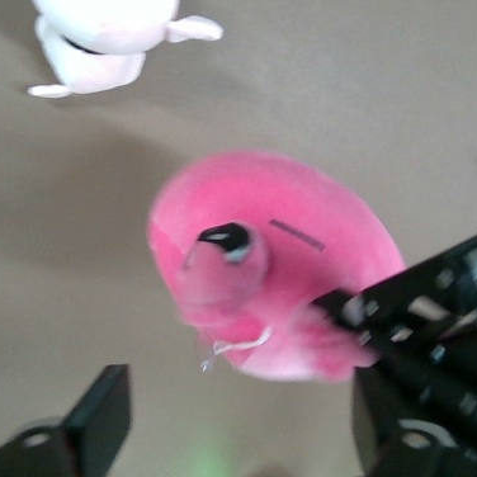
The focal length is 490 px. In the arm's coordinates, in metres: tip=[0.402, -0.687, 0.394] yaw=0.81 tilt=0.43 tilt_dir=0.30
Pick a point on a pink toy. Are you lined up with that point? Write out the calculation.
Pink toy: pixel (255, 232)
Spot straight below the gripper: (185, 302)
Gap right in the picture ≈ 0.036 m
Gap up in the picture ≈ 0.032 m
Picture right, in the arm's axes = (cos(yaw), sin(yaw)) = (cos(0.81), sin(0.81)) = (0.689, 0.724)
Picture up, in the arm's axes = (-sin(yaw), cos(yaw)) = (-0.724, 0.689)
Move = gap right × picture right + gap up × picture up = 0.036 × (0.689, 0.724) + 0.032 × (-0.724, 0.689) = (0.002, 0.048) m
New position = tip + move = (0.402, -0.687) + (0.002, 0.048) = (0.404, -0.639) m
Distance to move = √(0.002² + 0.048²) = 0.048 m
Lined up (within 0.02 m)? 0.048 ≥ 0.02, so no
